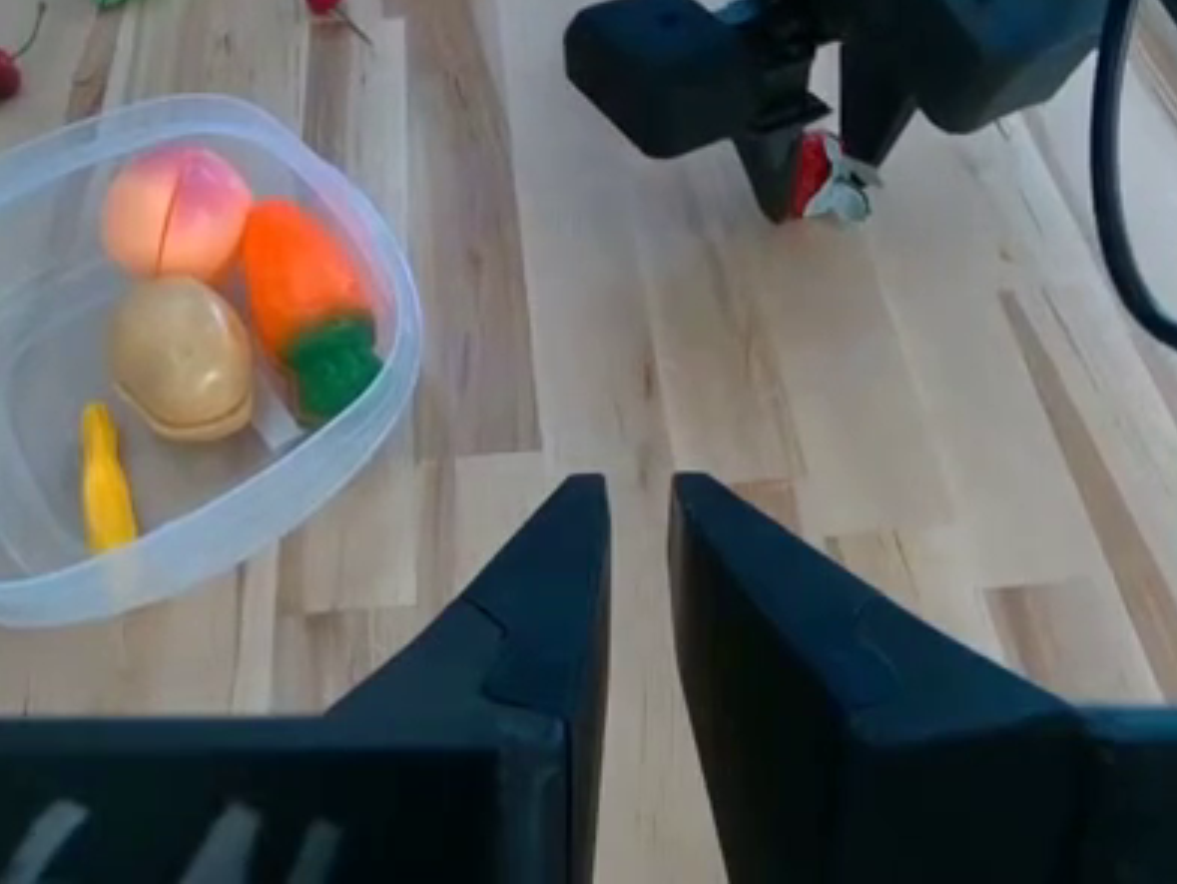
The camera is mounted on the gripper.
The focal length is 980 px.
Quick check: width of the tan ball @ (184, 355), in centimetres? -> approx. 4.5cm
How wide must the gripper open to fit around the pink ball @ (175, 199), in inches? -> approx. 1.8in
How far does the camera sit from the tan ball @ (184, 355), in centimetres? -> approx. 30.3cm
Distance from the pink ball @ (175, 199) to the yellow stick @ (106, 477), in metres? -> approx. 0.094m
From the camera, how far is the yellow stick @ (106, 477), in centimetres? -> approx. 31.2cm
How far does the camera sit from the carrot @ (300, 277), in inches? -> approx. 12.6in
